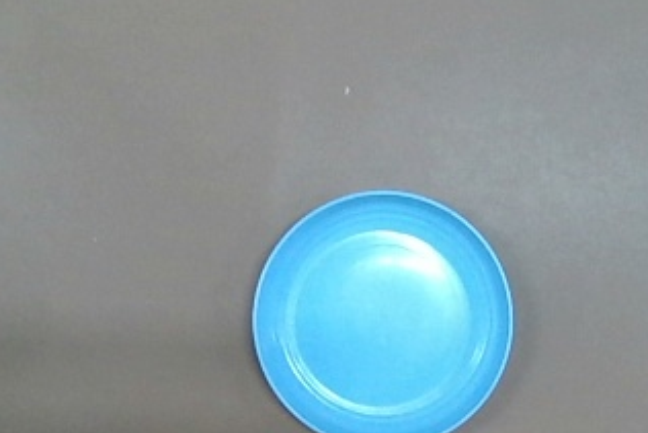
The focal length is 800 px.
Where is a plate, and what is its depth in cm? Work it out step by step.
Position in the image: (384, 306)
Edges: (253, 320), (511, 320)
Size in pixels = 511 - 253 = 258 px
True size: about 19.6 cm
Distance = focal length * true size / size in pixels = 800 * 19.6 / 258 = 60.8 cm
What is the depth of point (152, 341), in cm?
63.2
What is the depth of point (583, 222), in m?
0.610
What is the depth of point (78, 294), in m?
0.631
